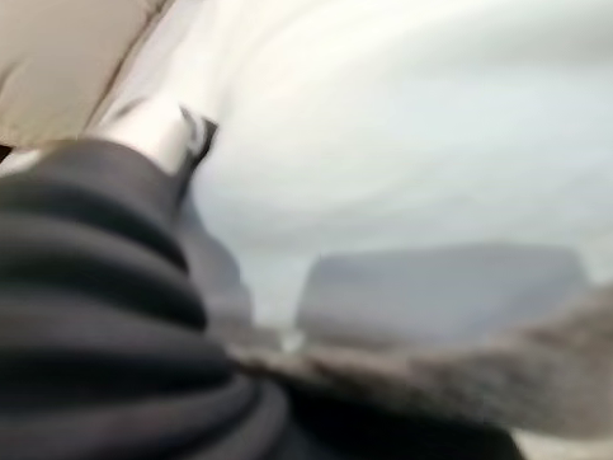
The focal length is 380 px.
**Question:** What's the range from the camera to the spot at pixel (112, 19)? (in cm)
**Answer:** 76.2cm

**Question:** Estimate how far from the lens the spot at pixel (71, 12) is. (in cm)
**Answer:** 74.5cm

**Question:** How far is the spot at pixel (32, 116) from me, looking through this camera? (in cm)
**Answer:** 70.1cm

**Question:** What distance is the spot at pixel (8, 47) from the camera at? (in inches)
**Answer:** 27.8in

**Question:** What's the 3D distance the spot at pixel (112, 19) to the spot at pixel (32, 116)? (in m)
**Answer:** 0.264m

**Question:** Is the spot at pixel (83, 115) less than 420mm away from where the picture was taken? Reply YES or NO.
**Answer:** NO

